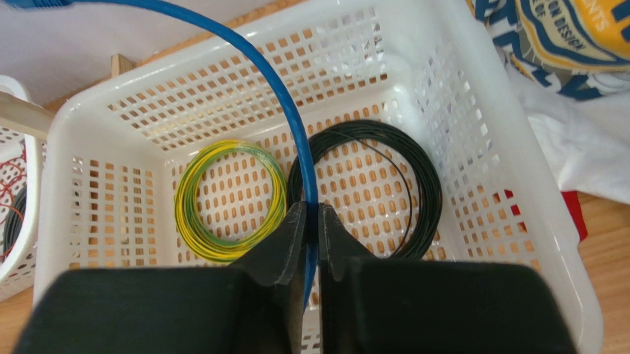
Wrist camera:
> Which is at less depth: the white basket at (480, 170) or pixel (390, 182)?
The white basket at (480, 170)
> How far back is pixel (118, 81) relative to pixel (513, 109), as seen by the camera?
Approx. 3.5 in
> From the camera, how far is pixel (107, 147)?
Approx. 11.9 in
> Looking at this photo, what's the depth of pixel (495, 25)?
Approx. 8.0 in
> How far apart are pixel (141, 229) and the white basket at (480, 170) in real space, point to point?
Approx. 11.9 in
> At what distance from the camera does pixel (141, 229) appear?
Approx. 12.3 in
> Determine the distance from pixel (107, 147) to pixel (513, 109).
Approx. 13.2 in
